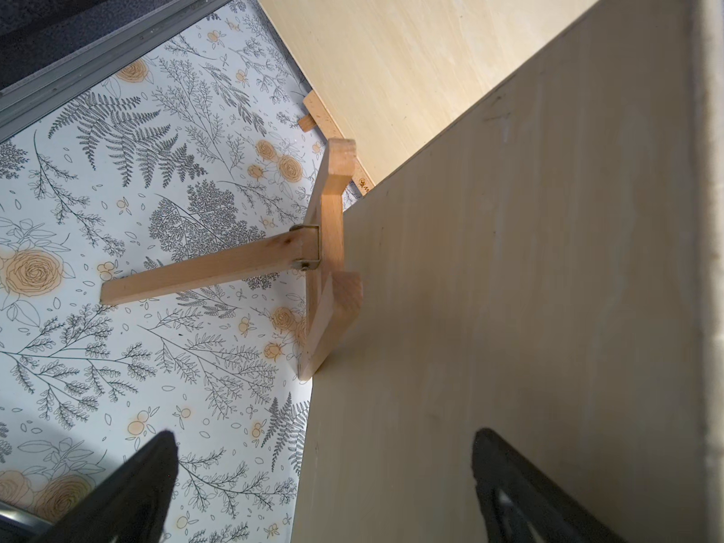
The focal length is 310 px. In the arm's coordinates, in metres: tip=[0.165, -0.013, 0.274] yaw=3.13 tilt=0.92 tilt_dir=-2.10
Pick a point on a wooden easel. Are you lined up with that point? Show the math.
Wooden easel: pixel (309, 247)
Going straight down, the gripper lands at: (178, 391)
Gap right in the image ≈ 0.030 m
Gap up in the image ≈ 0.086 m
Image right, in the arm's axes = (cos(yaw), sin(yaw)) = (cos(3.13), sin(3.13)) = (-1.000, 0.012)
Image up, in the arm's axes = (-sin(yaw), cos(yaw)) = (-0.012, -1.000)
Move = gap right × image right + gap up × image up = 0.030 × (-1.000, 0.012) + 0.086 × (-0.012, -1.000) = (-0.031, -0.086) m
Target = tip + move = (0.165, -0.013) + (-0.031, -0.086) = (0.134, -0.099) m
Length of the move = √((-0.031)² + (-0.086)²) = 0.091 m
Lined up (within 0.02 m)? 0.091 ≥ 0.02, so no
